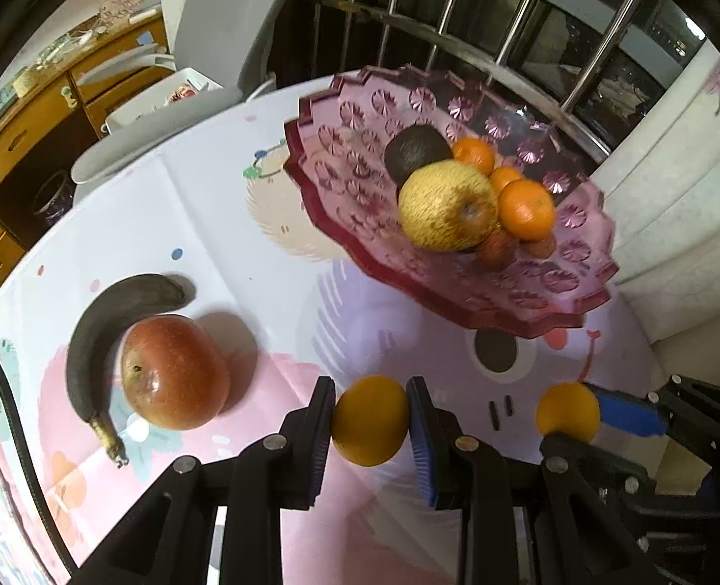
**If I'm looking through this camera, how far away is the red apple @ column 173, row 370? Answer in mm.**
It's about 126 mm away.

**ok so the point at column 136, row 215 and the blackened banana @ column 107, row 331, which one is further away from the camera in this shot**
The point at column 136, row 215 is further away.

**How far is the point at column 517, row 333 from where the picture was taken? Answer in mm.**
137 mm, roughly.

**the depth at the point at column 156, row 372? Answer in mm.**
It's roughly 122 mm from the lens.

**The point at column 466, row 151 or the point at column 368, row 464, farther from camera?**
I think the point at column 466, row 151.

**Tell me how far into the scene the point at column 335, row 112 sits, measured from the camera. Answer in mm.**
215 mm.

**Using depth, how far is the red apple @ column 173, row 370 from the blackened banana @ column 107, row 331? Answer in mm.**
Around 94 mm.

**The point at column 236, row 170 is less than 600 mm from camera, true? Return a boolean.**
True

